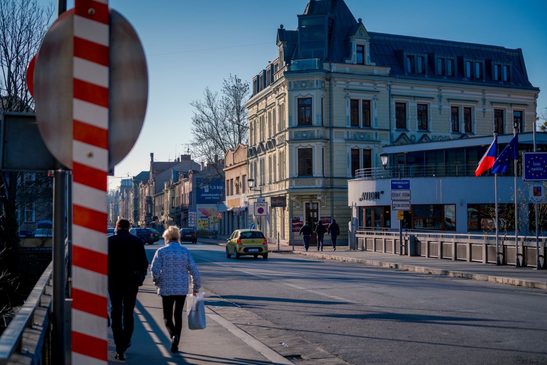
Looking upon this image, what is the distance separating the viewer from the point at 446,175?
35.1 metres

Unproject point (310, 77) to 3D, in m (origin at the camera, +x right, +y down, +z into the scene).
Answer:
(2.67, -7.57, 43.22)

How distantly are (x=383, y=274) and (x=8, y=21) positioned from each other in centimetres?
1703

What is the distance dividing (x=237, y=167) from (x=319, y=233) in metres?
25.2

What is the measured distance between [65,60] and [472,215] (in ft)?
114

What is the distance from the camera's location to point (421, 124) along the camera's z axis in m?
47.2

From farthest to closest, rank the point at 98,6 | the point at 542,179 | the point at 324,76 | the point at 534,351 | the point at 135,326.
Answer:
the point at 324,76
the point at 542,179
the point at 135,326
the point at 534,351
the point at 98,6

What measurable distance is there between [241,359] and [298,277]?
1197 centimetres

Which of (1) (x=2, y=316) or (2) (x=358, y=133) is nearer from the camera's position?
(1) (x=2, y=316)

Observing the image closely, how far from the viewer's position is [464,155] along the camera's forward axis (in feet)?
117

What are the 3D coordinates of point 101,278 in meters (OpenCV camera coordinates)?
(-0.79, 0.44, 2.77)

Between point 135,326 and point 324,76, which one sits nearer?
point 135,326

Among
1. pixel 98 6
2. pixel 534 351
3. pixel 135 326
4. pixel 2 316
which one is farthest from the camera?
pixel 2 316

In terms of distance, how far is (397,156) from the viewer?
4012 centimetres

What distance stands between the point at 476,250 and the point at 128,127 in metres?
22.8

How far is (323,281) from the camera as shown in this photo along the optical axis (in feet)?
58.5

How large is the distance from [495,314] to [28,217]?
28.2m

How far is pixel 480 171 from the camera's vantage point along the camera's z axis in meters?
24.0

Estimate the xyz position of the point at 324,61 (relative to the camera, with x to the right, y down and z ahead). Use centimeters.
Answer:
(373, -878, 4372)

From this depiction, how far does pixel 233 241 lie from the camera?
1229 inches

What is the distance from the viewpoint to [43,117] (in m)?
2.96

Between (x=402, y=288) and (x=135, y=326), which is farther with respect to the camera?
(x=402, y=288)

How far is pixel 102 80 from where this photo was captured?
2.83 m
